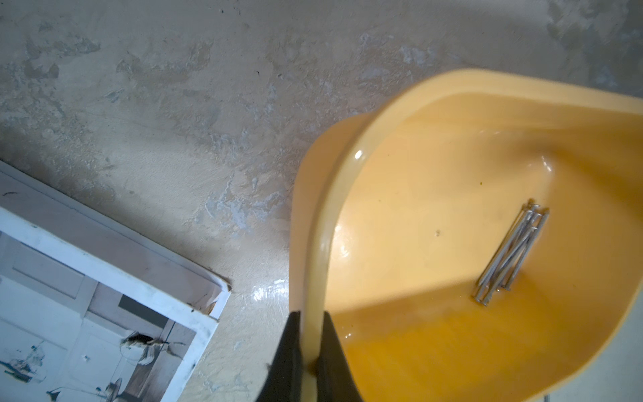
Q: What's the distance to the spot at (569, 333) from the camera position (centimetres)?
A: Roughly 16.9cm.
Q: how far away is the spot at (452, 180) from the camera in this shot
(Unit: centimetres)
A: Maybe 17.0cm.
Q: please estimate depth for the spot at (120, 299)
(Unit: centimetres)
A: Depth: 15.1cm.
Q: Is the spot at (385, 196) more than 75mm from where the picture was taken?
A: yes
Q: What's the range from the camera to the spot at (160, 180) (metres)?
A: Roughly 0.181m from the viewpoint.
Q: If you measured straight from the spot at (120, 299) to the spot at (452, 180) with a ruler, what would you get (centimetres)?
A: About 24.7cm.
